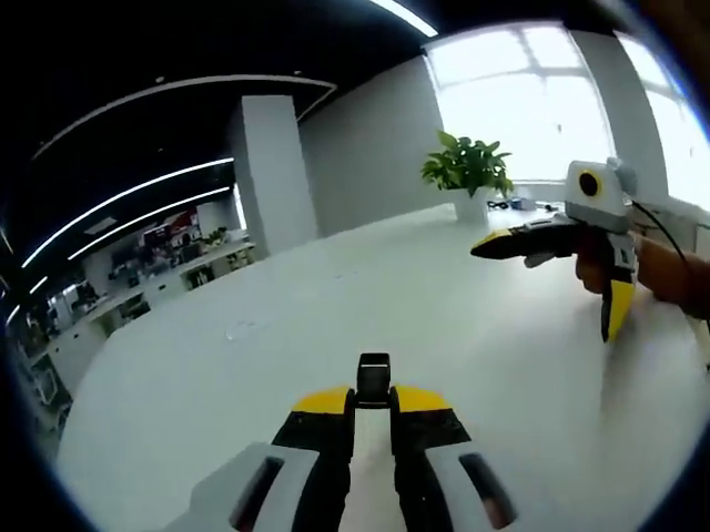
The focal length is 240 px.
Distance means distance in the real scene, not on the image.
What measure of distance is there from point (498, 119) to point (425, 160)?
3.039ft

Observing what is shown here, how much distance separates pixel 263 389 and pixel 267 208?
248.6 cm

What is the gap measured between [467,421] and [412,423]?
3.66 inches

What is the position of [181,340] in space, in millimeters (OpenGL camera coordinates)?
(-333, -110, -316)

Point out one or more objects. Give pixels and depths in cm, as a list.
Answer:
- potted plant (468, 172): 70.4 cm
- white pillar (270, 172): 224.3 cm
- white table (255, 333): 30.8 cm

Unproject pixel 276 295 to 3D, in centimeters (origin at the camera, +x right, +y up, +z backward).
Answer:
(-17.9, -3.2, -44.6)

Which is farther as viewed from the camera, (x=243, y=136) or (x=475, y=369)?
(x=243, y=136)

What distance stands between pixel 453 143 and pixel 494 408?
95.0 centimetres

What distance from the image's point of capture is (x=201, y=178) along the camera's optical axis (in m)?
4.23

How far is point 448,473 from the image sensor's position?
0.04m

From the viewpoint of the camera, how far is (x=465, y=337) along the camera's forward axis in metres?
0.21

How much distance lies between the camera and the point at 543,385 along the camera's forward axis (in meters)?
0.13

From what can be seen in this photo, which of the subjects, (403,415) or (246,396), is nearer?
(403,415)

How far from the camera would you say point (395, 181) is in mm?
2539

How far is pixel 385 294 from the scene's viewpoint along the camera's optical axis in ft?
1.16

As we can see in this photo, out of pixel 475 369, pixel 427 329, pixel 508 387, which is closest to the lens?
pixel 508 387

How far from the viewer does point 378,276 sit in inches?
16.91

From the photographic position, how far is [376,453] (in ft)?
0.40
